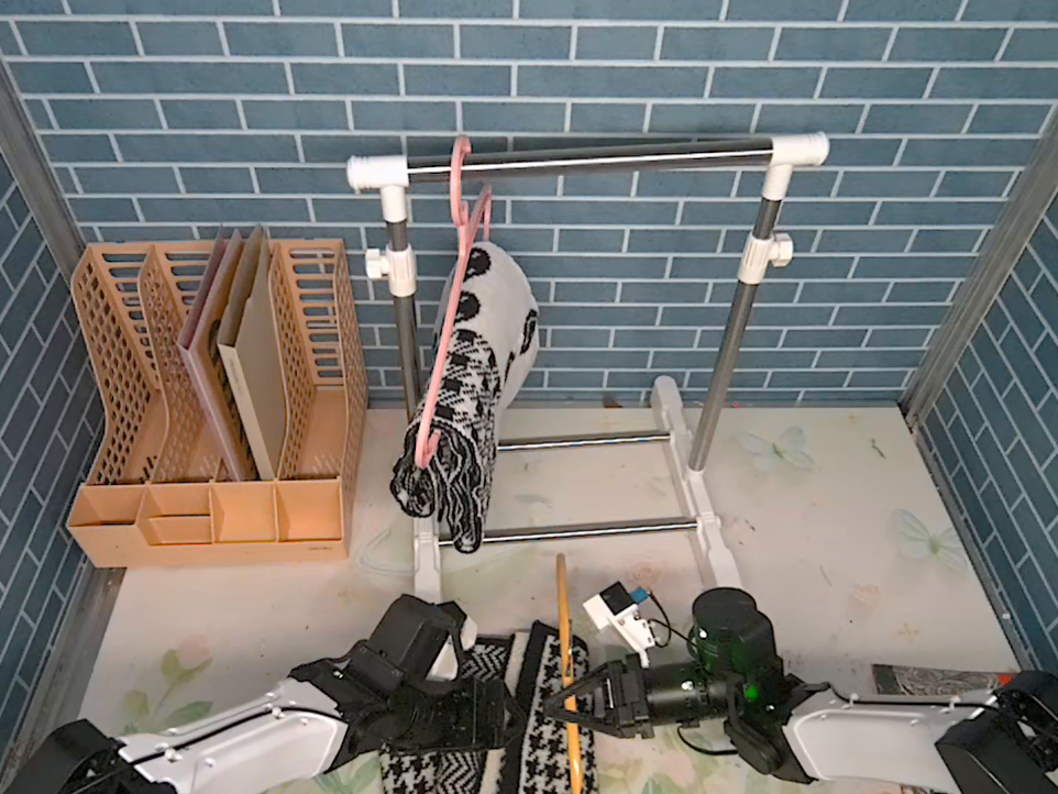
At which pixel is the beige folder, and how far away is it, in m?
(253, 367), 0.898 m
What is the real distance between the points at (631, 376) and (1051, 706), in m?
0.802
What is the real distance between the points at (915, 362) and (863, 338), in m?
0.108
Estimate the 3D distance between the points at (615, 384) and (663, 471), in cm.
16.7
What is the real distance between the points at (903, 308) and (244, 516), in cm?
94.8
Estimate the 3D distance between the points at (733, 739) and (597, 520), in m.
0.416
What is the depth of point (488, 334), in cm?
86.0
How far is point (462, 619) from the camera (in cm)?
84.5
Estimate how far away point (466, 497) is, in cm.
86.9
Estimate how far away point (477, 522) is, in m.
0.909
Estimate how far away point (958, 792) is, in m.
0.493
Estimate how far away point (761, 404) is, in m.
1.276
